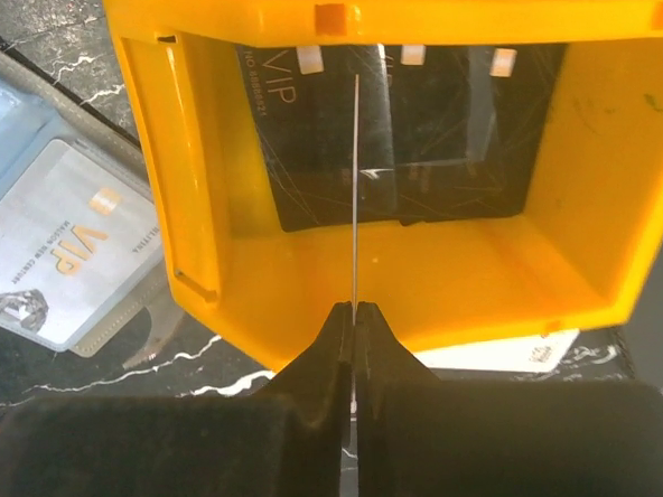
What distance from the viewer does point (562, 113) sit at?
0.201 meters

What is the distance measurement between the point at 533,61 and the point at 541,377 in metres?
0.220

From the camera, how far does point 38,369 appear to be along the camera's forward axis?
0.249 meters

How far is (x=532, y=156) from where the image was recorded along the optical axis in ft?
0.727

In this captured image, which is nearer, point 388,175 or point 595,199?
point 595,199

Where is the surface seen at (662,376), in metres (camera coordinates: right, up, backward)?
(0.228, -0.088, -0.318)

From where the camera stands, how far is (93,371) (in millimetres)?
256

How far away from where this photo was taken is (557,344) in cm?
27.9

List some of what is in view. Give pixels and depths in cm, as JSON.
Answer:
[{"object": "black VIP card", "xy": [390, 142], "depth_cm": 20.6}, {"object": "white card", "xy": [515, 353], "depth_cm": 27.6}, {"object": "yellow bin", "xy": [446, 299], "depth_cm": 19.0}, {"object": "thin card", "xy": [354, 188], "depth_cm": 21.3}]

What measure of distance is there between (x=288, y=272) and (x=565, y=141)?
13.0cm

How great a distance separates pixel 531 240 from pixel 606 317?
5.2 centimetres

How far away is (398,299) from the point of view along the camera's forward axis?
0.190m

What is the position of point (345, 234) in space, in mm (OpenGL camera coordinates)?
(7, 6, -225)

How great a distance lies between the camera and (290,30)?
0.351 feet

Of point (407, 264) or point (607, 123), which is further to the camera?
point (407, 264)

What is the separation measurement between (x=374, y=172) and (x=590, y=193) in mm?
89

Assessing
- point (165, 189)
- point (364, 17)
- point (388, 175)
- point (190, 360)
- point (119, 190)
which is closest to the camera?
point (364, 17)

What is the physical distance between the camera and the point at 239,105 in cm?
18.9
